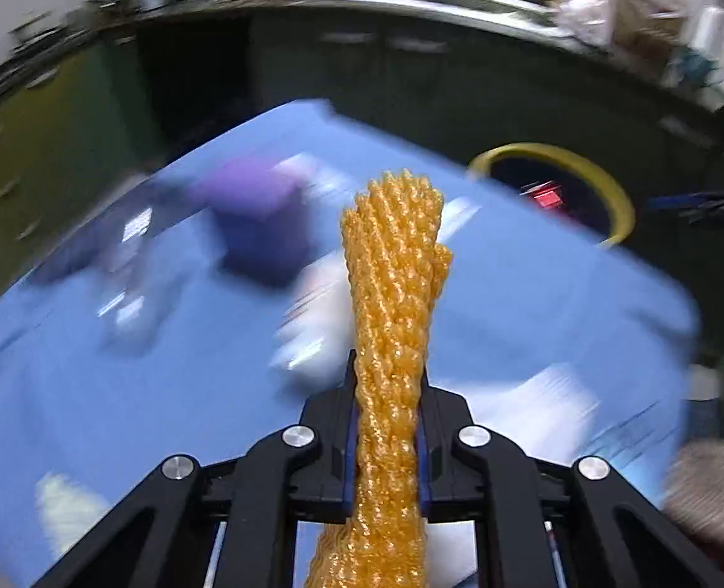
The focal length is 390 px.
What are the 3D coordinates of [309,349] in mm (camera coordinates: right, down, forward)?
(-33, 36, 242)

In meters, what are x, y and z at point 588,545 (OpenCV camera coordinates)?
(0.037, 0.043, 0.046)

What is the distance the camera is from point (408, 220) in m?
0.141

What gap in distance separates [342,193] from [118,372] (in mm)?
272

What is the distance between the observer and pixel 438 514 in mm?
64

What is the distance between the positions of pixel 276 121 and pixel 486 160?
0.989 feet

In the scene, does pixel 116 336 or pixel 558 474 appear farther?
pixel 116 336

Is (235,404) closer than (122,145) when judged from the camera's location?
Yes

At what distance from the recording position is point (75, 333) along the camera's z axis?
0.908 feet

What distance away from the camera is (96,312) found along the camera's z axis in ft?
0.952

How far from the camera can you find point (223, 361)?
0.892ft

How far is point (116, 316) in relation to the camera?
0.953 ft

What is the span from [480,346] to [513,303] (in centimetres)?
5.4

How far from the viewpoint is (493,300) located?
308mm

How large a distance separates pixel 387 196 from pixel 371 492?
11.1 cm

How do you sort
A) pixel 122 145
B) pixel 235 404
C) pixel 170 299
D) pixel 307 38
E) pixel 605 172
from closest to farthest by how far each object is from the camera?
pixel 235 404 → pixel 170 299 → pixel 605 172 → pixel 307 38 → pixel 122 145

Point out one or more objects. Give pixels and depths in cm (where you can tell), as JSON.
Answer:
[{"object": "orange foam net sleeve", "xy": [393, 360]}, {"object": "blue-covered table", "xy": [104, 391], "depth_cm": 25.1}, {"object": "bin", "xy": [557, 190], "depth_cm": 55.7}]

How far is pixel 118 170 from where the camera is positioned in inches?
59.07
